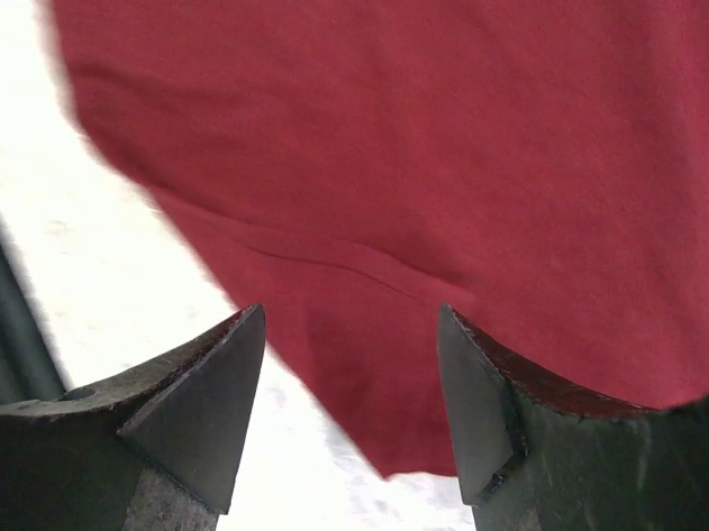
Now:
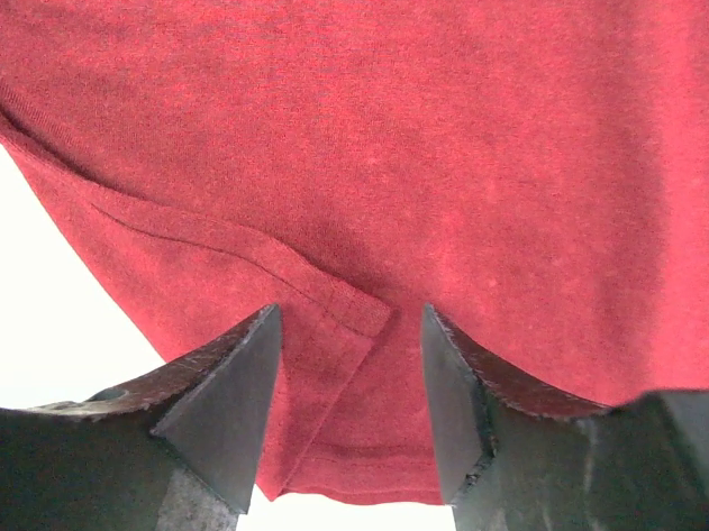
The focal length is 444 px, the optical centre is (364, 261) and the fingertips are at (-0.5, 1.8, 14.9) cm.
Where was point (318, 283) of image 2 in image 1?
[416, 283]
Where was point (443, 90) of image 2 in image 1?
[499, 111]
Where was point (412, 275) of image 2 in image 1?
[493, 267]
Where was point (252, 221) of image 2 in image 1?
[353, 237]
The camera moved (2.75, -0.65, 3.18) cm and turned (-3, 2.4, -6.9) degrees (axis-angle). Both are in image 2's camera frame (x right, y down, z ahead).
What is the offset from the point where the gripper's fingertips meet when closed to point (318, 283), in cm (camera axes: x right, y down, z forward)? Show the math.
Same point in image 1: (416, 283)
Lens distortion: small
Without the rotation = (416, 283) rotated by (3, -2.4, 6.9) degrees = (396, 265)
Disparity in x = 396 − 318 = 78 px
Pixels from centre = 396 − 364 = 32 px
Depth = (focal length × move right − pixels from centre × move ahead) ÷ disparity = (444 × 2.75 − 32 × 3.18) ÷ 78 = (1221 − 101.76) ÷ 78 = 1119.24 ÷ 78 = 14.3 cm
Right of the camera = (x − centre x) × depth ÷ focal length = (318 − 364) × 14.3 ÷ 444 = -1.5 cm
Down from the camera = (y − centre y) × depth ÷ focal length = (283 − 261) × 14.3 ÷ 444 = 0.7 cm
From the fingertips = (right, down, depth) − fingertips = (-1.5, 0.7, 14.3) − (-0.5, 1.8, 14.9) = (-1.0, -1.1, -0.6) cm
Between the fingers? maybe
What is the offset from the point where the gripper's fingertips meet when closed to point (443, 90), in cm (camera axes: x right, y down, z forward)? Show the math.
Same point in image 1: (499, 111)
Lens distortion: small
Without the rotation = (499, 111) rotated by (3, -2.4, 6.9) degrees = (500, 103)
Disparity in x = 500 − 443 = 57 px
Pixels from centre = 500 − 364 = 136 px
Depth = (focal length × move right − pixels from centre × move ahead) ÷ disparity = (444 × 2.75 − 136 × 3.18) ÷ 57 = (1221 − 432.48) ÷ 57 = 788.52 ÷ 57 = 13.8 cm
Right of the camera = (x − centre x) × depth ÷ focal length = (443 − 364) × 13.8 ÷ 444 = 2.5 cm
Down from the camera = (y − centre y) × depth ÷ focal length = (90 − 261) × 13.8 ÷ 444 = -5.3 cm
From the fingertips = (right, down, depth) − fingertips = (2.5, -5.3, 13.8) − (-0.5, 1.8, 14.9) = (3.0, -7.1, -1.1) cm
Between the fingers? no
